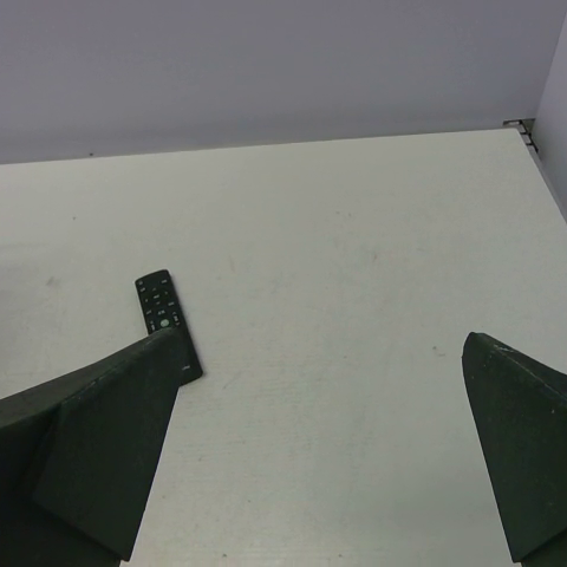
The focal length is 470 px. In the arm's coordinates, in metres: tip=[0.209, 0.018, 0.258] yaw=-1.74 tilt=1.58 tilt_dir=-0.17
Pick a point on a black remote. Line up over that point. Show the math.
Black remote: at (164, 312)
Spot straight below the gripper: (355, 534)
Error right in the image ≈ -0.191 m
Error up in the image ≈ 0.209 m
Image right, in the arm's axes = (cos(yaw), sin(yaw)) = (cos(-1.74), sin(-1.74)) = (-0.168, -0.986)
Image up, in the arm's axes = (-sin(yaw), cos(yaw)) = (0.986, -0.168)
Move = error right × image right + error up × image up = -0.191 × (-0.168, -0.986) + 0.209 × (0.986, -0.168) = (0.238, 0.153) m
Target = tip + move = (0.209, 0.018) + (0.238, 0.153) = (0.447, 0.171) m
Distance to move = √(0.238² + 0.153²) = 0.283 m
Lined up to begin with (within 0.02 m)? 0.283 ≥ 0.02, so no
